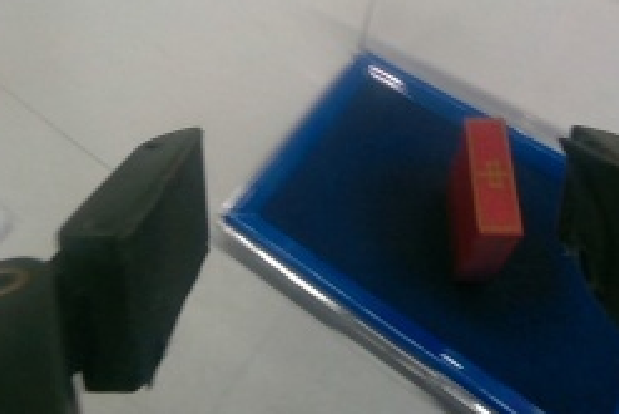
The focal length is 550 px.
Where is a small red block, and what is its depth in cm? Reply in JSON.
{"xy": [484, 196], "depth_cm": 13.2}
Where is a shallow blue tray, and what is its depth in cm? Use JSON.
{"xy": [357, 196], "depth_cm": 18.0}
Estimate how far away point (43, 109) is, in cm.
22.3
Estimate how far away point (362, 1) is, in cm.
24.5
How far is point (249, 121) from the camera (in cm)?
21.5
